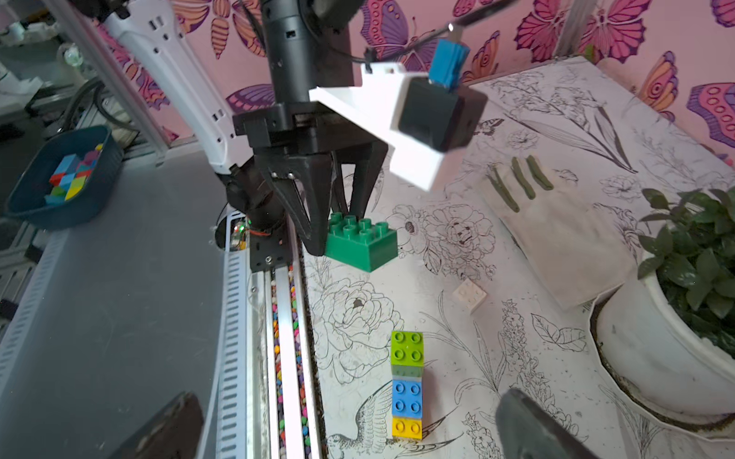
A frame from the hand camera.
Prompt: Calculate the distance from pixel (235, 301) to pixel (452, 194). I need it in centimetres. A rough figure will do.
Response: 40 centimetres.

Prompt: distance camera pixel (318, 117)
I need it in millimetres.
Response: 189 millimetres.

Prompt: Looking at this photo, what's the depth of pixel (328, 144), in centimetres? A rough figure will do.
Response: 20 centimetres.

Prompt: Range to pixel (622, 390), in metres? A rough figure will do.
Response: 0.38 metres.

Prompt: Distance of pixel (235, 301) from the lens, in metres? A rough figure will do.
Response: 0.48 metres.

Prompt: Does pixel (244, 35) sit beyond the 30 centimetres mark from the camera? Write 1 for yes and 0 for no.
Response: 1

